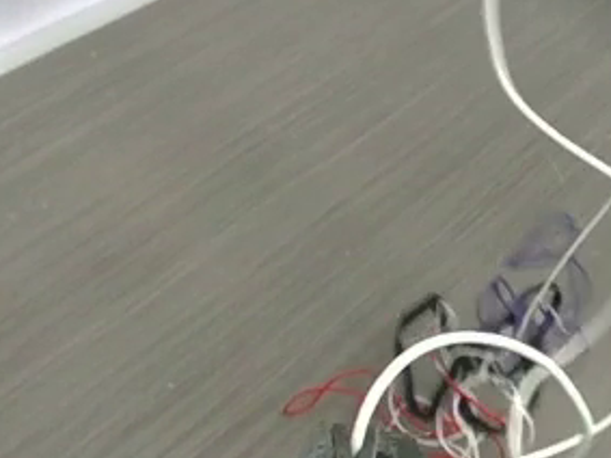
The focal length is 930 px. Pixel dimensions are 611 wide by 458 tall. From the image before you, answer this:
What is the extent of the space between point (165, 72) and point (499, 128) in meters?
0.26

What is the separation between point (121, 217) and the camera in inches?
24.80

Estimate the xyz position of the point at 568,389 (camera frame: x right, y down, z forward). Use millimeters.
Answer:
(169, 103, 580)

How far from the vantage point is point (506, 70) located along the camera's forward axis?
30.74 inches

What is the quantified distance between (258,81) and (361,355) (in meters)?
0.25

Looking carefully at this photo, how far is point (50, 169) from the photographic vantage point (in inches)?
25.48

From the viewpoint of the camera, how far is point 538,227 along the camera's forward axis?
67.7cm

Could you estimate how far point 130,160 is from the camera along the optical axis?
66.1cm

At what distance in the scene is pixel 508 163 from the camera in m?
0.71

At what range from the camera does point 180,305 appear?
0.59 meters

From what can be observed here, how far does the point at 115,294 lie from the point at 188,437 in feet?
0.36

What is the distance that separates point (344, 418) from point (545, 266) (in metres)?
0.20

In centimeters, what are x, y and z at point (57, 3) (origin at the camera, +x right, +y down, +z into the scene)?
(-18.2, -16.5, 73.2)

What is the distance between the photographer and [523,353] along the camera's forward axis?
1.921 ft

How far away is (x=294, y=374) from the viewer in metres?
0.57

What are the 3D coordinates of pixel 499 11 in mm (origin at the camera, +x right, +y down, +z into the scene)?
(172, -188, 827)

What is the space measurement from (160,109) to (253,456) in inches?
11.00
